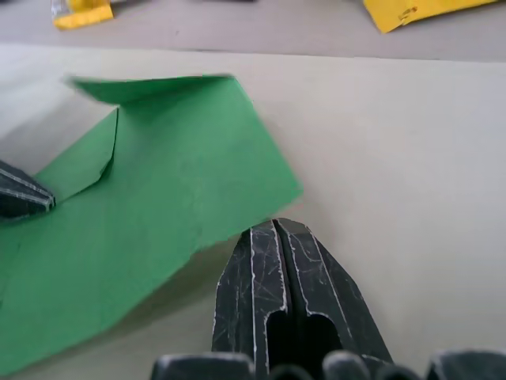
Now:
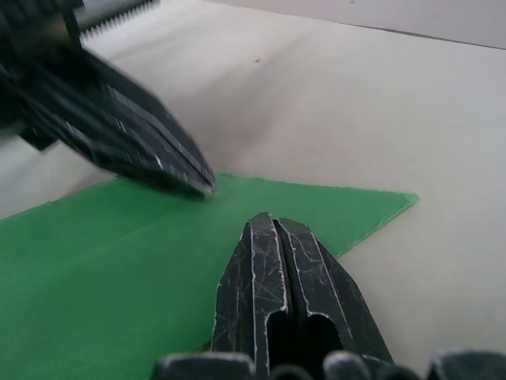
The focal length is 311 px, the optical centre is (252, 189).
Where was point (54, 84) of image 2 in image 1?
out of view
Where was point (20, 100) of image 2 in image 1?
out of view
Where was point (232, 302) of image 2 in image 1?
on the gripper
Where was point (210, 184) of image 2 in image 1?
moved
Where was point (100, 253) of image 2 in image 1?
out of view
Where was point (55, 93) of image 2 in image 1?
out of view
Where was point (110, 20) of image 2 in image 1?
out of view
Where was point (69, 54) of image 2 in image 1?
out of view
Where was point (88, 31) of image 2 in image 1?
out of view
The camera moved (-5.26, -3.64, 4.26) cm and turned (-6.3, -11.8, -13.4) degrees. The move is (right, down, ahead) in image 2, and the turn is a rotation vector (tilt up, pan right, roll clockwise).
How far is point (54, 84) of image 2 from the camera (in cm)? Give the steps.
Same point in image 1: out of view, so can't triangulate
Depth by eye ≈ 9.9 cm
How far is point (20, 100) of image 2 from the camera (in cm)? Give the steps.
Same point in image 1: out of view, so can't triangulate
Depth by eye ≈ 10.7 cm
